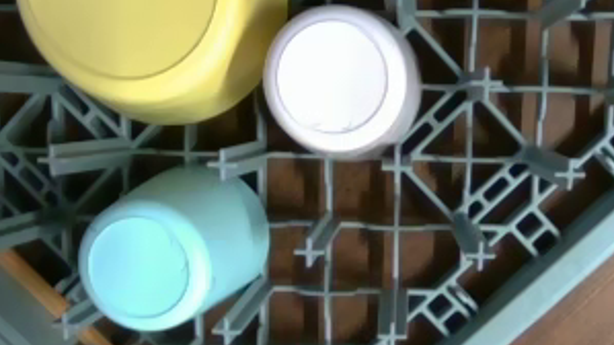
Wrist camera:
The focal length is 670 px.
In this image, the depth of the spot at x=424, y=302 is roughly three hundred sixty-three millimetres.
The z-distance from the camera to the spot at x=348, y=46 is two hundred sixty-six millimetres.
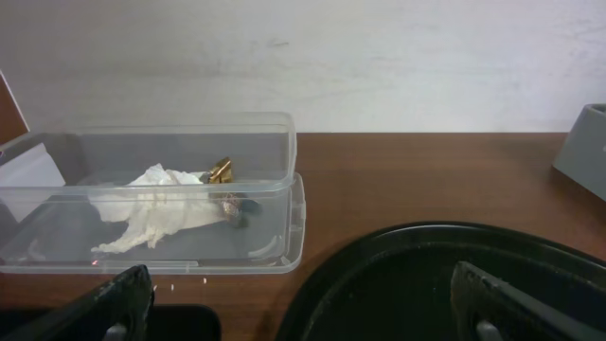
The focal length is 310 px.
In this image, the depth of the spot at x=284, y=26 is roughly five hundred thirty-two millimetres.
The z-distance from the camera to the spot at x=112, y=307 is seventy-five millimetres.
